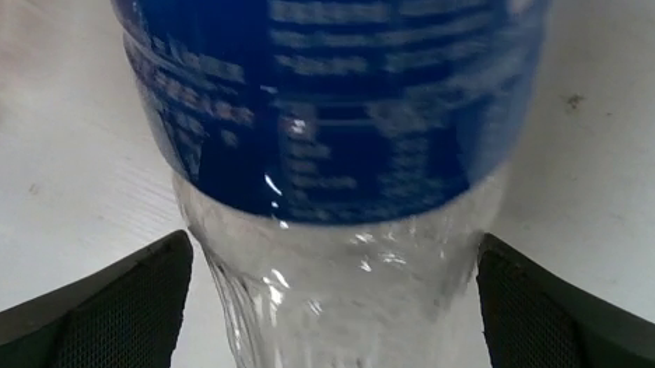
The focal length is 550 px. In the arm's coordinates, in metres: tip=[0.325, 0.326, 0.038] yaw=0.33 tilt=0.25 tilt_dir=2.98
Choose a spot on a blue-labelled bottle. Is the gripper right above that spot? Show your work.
Blue-labelled bottle: at (332, 2)
Where the gripper would land: (332, 245)
Offset right in the picture ≈ 0.001 m
Offset up in the picture ≈ 0.070 m
Picture right, in the arm's axes = (cos(yaw), sin(yaw)) = (cos(0.33), sin(0.33)) = (0.946, 0.324)
Picture up, in the arm's axes = (-sin(yaw), cos(yaw)) = (-0.324, 0.946)
Move = offset right × picture right + offset up × picture up = 0.001 × (0.946, 0.324) + 0.070 × (-0.324, 0.946) = (-0.022, 0.067) m
New position = tip + move = (0.325, 0.326) + (-0.022, 0.067) = (0.303, 0.393) m
Distance to move = √((-0.022)² + 0.067²) = 0.071 m
Lined up (within 0.02 m)? 0.071 ≥ 0.02, so no
